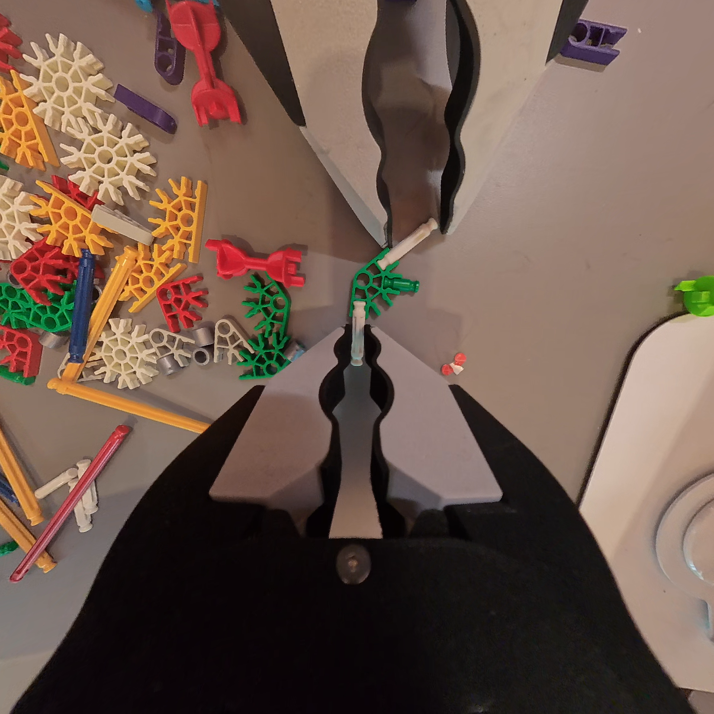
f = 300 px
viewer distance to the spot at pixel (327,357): 10.7 cm
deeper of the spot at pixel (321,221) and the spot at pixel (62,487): the spot at pixel (62,487)
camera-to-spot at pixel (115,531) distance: 18.7 cm
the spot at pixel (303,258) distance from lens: 15.2 cm
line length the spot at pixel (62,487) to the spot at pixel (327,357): 20.0 cm
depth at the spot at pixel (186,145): 14.3 cm
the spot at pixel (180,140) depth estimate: 14.2 cm
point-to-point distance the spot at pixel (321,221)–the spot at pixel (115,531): 22.4 cm
